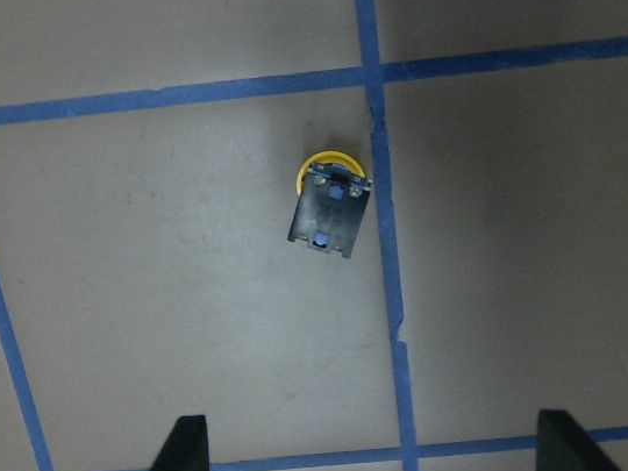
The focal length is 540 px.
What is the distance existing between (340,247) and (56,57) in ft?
0.62

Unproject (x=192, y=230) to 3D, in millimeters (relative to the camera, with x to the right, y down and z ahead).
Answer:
(-71, -3, 318)

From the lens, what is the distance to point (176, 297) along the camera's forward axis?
329 mm

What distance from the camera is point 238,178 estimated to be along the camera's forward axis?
0.31m

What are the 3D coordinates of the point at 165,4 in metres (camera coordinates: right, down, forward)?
(-0.078, -0.122, 0.285)

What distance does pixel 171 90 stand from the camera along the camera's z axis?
0.30 m

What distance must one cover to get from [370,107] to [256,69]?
6.5 cm

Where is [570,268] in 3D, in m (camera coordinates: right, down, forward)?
(0.151, 0.019, 0.315)

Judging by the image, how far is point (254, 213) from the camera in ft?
1.03

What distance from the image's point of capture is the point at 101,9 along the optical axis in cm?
28.7

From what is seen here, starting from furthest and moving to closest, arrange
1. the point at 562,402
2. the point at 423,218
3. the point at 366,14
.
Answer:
the point at 562,402 > the point at 423,218 > the point at 366,14

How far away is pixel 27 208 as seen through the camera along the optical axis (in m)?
0.32

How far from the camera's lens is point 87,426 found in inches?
14.00

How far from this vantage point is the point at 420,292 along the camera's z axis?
323mm

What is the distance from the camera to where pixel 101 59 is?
29.4 cm

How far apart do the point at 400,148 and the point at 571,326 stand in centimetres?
15.2

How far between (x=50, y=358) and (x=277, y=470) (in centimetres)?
16.2

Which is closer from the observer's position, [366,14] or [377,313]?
[366,14]

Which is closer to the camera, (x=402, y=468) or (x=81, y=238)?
(x=81, y=238)

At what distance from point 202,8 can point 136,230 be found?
13.0 centimetres

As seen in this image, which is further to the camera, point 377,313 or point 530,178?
point 377,313

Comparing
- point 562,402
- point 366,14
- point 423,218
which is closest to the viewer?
point 366,14

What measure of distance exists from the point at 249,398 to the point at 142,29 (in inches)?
8.93
